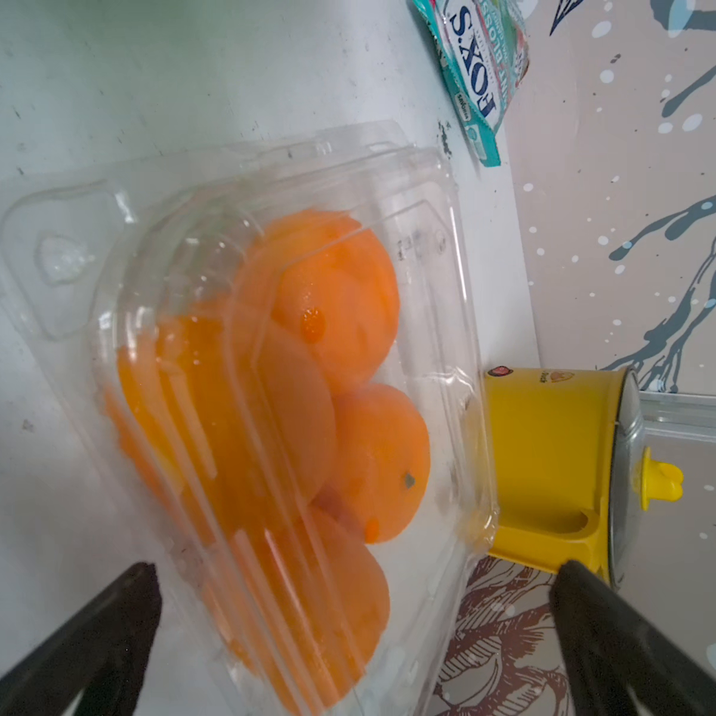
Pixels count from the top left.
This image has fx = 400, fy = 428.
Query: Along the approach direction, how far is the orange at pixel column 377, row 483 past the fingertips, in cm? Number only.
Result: 7.0
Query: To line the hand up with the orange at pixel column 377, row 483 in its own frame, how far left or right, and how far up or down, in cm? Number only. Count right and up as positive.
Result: [0.8, -3.7]
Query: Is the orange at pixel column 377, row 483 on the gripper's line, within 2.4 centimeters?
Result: No
